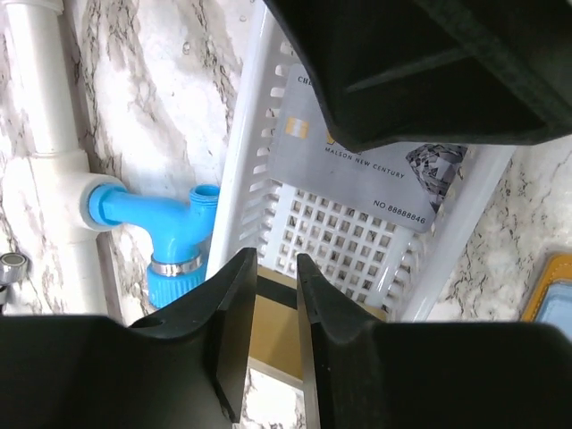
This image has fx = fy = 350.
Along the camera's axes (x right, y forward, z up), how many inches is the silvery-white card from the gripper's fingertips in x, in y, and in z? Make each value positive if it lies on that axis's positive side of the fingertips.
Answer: 2.3, 0.5, 1.4
